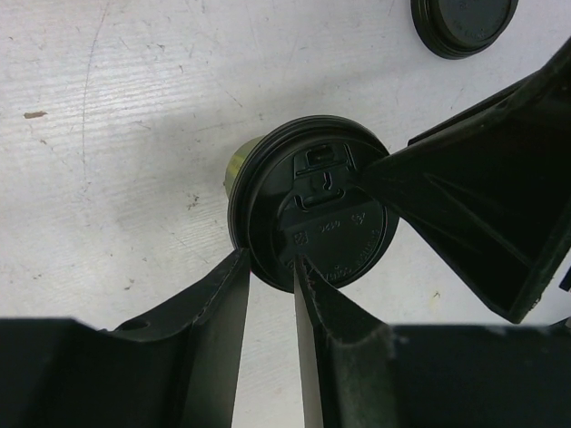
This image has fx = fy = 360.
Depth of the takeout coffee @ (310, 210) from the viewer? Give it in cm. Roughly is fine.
17 cm
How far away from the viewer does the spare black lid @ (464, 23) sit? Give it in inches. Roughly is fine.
11 in
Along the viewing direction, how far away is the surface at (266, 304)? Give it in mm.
307 mm
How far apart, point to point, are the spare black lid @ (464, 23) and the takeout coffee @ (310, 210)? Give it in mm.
226 mm
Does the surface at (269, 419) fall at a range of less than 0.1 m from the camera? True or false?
false
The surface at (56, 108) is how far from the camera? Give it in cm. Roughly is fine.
22 cm
